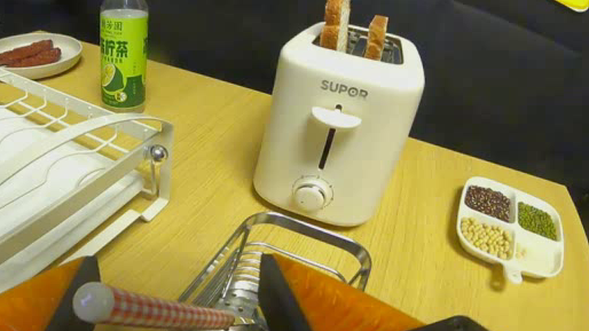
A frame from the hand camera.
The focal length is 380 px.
Which is the more faraway one, the spot at (13, 189) or the table at pixel (203, 142)? the table at pixel (203, 142)
Tell me how far into the scene the spot at (126, 286) sits, measured from the camera. roughly 234 millimetres
Camera distance of the spot at (287, 139)? roughly 298 millimetres
how far between the table at pixel (203, 142) and the spot at (221, 61) roughly 290 millimetres
Identify whichever of the spot at (410, 242) and the spot at (487, 40) lies farther from the camera. the spot at (487, 40)
Which one is more in the foreground, the spot at (221, 61) or the spot at (332, 257)? the spot at (332, 257)
what is distance between the spot at (410, 242) and the spot at (13, 189) roughly 370 millimetres
